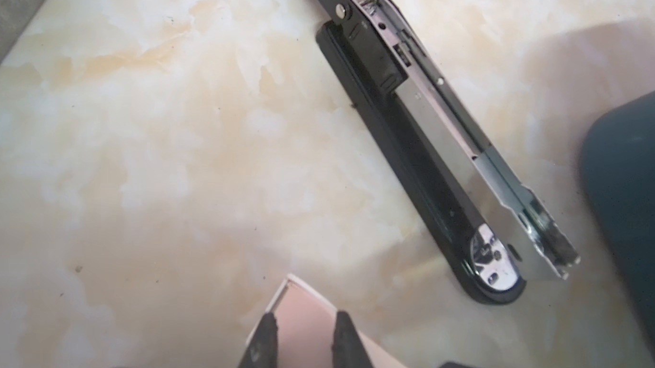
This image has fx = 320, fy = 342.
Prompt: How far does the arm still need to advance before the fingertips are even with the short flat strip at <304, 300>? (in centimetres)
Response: 1.7

